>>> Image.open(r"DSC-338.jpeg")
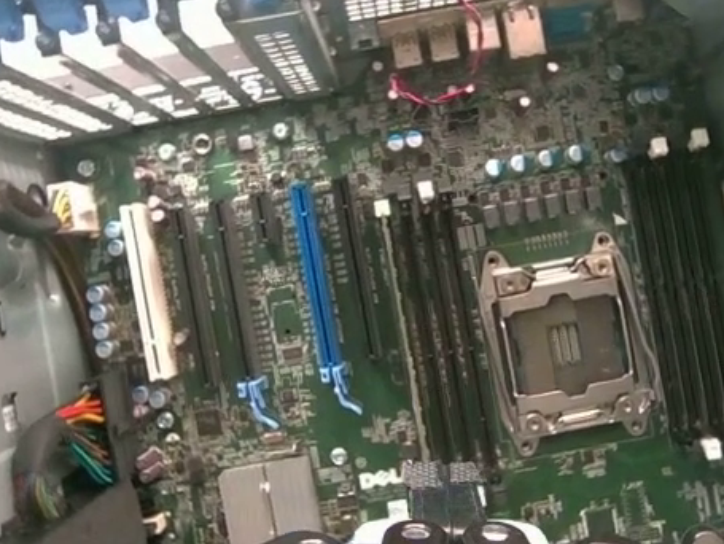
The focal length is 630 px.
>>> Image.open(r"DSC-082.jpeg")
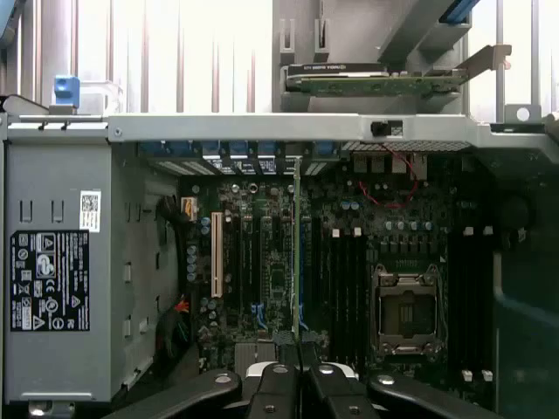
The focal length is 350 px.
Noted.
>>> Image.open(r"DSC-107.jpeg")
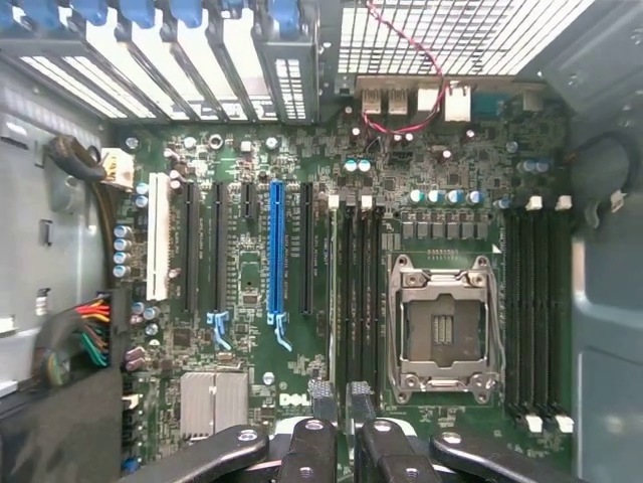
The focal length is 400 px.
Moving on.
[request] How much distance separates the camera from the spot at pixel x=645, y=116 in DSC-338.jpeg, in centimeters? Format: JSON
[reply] {"result_cm": 30.4}
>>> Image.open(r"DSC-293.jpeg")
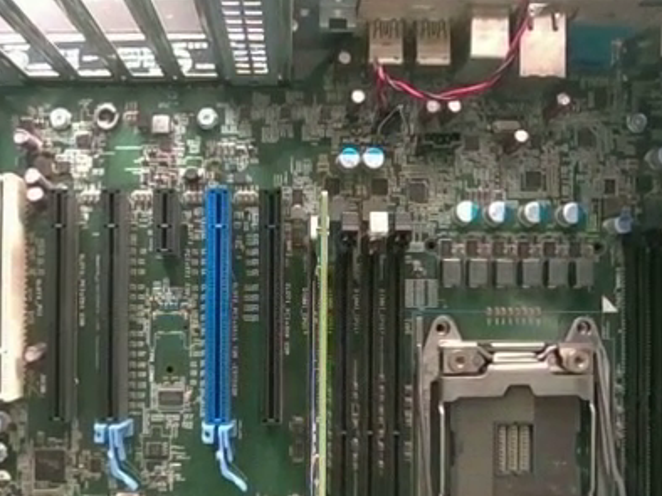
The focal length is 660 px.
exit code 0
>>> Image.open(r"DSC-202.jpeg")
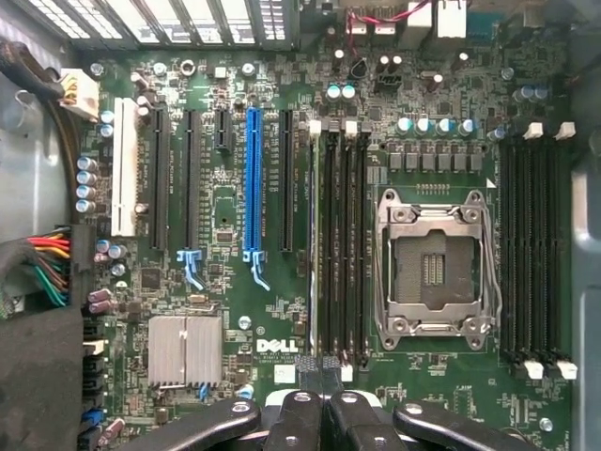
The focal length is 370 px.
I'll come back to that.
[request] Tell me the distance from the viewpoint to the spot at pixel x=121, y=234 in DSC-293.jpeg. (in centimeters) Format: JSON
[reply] {"result_cm": 25.2}
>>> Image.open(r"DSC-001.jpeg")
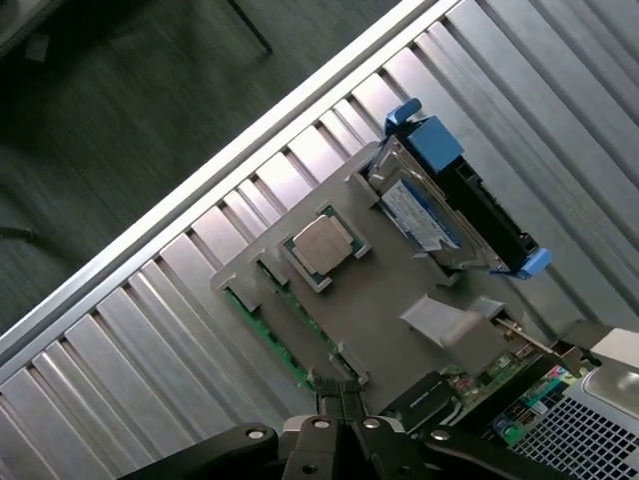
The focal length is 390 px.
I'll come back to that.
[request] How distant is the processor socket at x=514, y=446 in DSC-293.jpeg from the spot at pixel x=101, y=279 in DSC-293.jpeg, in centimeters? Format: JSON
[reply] {"result_cm": 17.4}
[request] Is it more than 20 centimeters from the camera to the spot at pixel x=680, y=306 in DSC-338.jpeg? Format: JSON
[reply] {"result": true}
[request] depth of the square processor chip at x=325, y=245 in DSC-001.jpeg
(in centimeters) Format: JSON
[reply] {"result_cm": 35.0}
